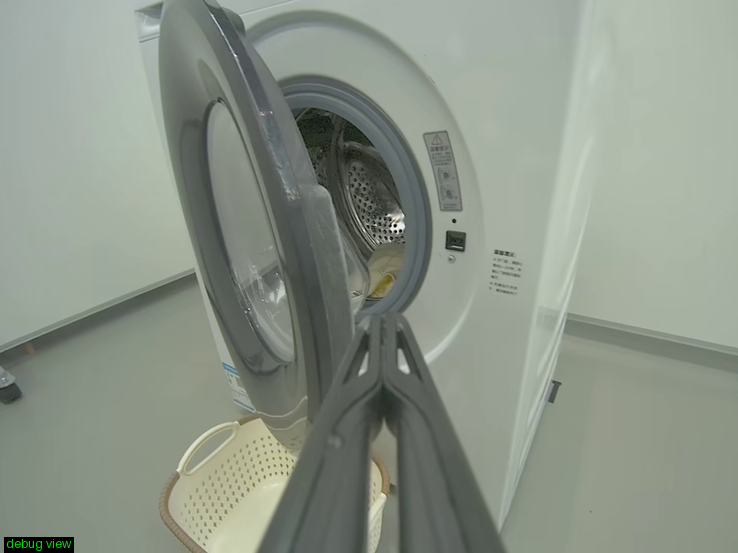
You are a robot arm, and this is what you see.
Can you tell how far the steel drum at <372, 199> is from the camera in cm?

80.0 centimetres.

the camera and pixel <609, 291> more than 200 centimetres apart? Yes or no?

No.

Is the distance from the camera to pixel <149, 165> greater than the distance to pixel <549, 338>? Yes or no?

Yes.

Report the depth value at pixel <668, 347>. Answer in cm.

95.1 centimetres.

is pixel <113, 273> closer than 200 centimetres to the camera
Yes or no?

Yes.

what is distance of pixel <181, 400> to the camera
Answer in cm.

90.4 centimetres.

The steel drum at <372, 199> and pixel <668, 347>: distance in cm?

86.5 centimetres.

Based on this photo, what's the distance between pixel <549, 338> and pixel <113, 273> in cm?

126.3 centimetres.

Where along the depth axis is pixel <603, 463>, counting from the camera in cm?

66.7 centimetres.

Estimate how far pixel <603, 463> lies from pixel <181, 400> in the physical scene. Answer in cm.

89.9 centimetres.

